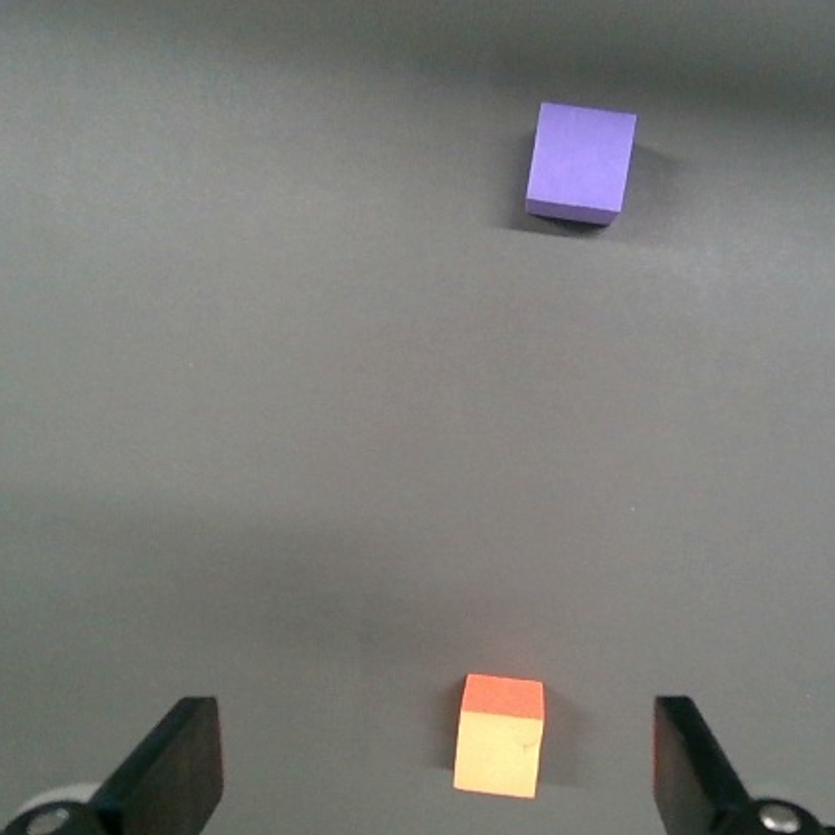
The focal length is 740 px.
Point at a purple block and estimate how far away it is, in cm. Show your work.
Location: (583, 144)
Endpoints: (534, 157), (626, 171)
Apparent size = √((626 - 534)² + (171 - 157)²) = 93 px
True size ≈ 6.0 cm
Distance from the camera = focal length · true size / apparent size = 740 · 6.0 / 93 = 47.7 cm
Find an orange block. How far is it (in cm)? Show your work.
Location: (501, 707)
Endpoints: (493, 794), (506, 678)
Apparent size = √((506 - 493)² + (794 - 678)²) = 117 px
True size ≈ 8.4 cm
Distance from the camera = focal length · true size / apparent size = 740 · 8.4 / 117 = 53.1 cm
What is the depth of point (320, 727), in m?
0.61
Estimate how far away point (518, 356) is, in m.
0.55
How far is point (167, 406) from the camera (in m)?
0.57
